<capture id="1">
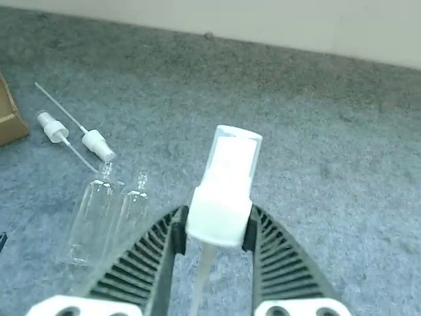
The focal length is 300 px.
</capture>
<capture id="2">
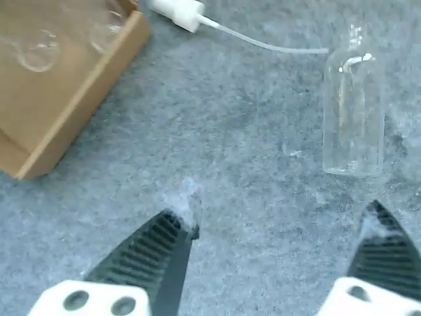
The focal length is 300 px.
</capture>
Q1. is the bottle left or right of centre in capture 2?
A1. right

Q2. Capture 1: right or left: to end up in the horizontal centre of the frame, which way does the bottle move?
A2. right

